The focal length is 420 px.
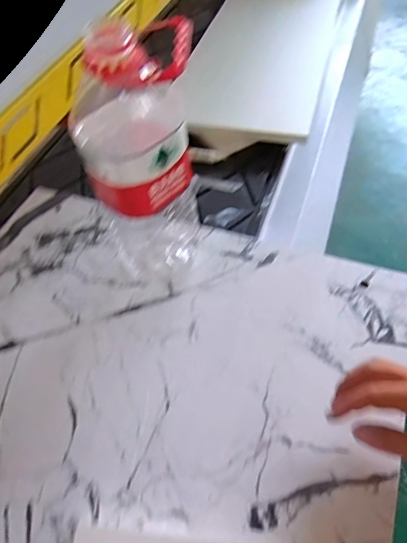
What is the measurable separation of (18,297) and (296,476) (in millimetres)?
411

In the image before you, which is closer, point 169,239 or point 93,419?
point 93,419

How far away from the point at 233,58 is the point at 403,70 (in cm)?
155.9

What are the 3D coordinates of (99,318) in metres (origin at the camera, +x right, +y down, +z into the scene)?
(-0.133, 0.060, 0.535)

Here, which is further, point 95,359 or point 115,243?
point 115,243

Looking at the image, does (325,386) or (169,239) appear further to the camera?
(169,239)

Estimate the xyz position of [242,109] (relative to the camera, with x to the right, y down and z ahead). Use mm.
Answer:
(125, -514, 1326)

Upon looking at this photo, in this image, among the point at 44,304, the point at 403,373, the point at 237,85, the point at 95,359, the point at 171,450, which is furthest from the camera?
the point at 237,85

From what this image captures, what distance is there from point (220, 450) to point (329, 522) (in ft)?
0.384

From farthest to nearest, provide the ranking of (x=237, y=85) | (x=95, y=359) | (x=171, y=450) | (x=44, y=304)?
1. (x=237, y=85)
2. (x=44, y=304)
3. (x=95, y=359)
4. (x=171, y=450)

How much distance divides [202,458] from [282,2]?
4.022 ft

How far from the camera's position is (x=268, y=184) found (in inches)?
26.87

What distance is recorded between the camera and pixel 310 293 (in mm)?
529

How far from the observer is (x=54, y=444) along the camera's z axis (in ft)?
1.451

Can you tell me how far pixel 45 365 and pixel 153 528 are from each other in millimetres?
221

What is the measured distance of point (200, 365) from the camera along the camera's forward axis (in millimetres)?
481

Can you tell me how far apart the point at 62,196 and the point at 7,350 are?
27.5 cm

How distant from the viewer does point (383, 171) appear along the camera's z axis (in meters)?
1.893

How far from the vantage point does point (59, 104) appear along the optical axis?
0.421 meters

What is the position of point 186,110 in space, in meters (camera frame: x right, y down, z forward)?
(-0.052, -0.493, 1.282)

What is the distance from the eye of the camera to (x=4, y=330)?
53.4 centimetres

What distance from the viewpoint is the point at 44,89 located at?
0.406 m

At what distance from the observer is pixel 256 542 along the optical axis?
14.80 inches
